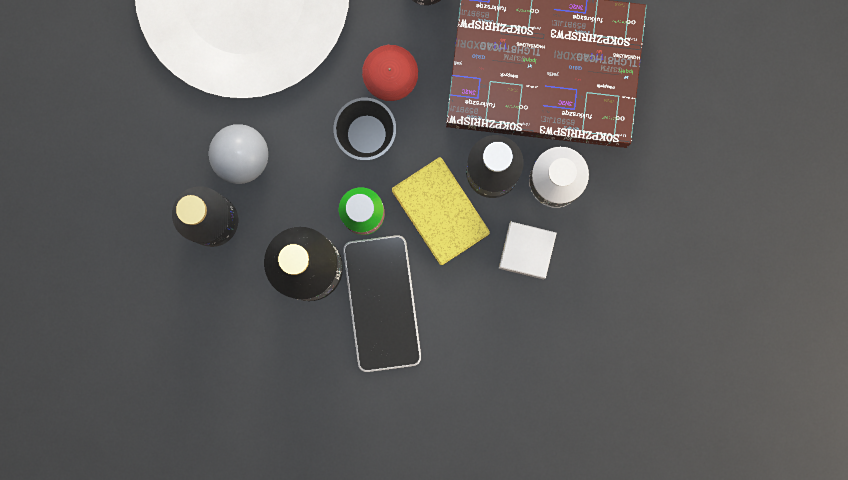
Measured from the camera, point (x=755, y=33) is 267 cm away.
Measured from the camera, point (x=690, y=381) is 265 cm away.
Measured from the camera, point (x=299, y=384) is 266 cm away.
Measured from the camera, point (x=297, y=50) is 266 cm away.
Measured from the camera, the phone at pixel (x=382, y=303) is 265 cm away.
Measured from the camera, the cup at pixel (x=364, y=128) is 266 cm away.
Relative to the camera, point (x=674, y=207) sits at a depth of 266 cm.
